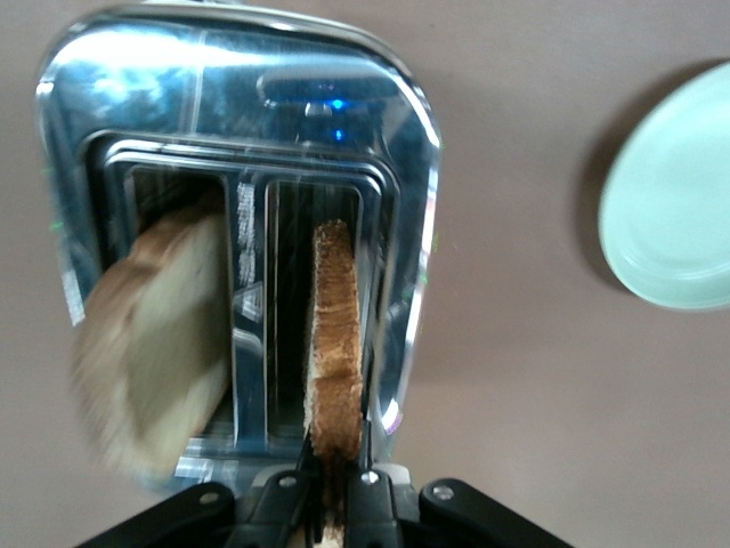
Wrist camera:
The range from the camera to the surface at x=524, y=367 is 43.6 cm.
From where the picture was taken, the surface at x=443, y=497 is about 10.7 cm away.
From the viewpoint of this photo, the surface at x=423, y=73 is 31.8 cm away.
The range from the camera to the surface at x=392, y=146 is 16.1 cm.
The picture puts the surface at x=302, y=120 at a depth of 15.5 cm.
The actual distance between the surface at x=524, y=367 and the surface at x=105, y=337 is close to 38.3 cm.
